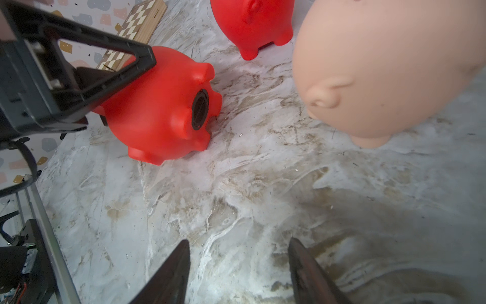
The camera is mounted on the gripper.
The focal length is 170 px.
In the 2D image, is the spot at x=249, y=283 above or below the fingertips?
In the 2D image, the spot at x=249, y=283 is below the fingertips.
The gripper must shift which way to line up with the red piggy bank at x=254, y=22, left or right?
Right, judging by the image.
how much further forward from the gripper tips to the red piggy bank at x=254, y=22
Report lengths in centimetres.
Approximately 16.4 centimeters.
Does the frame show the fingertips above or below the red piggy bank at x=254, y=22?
In the frame, the fingertips are below the red piggy bank at x=254, y=22.
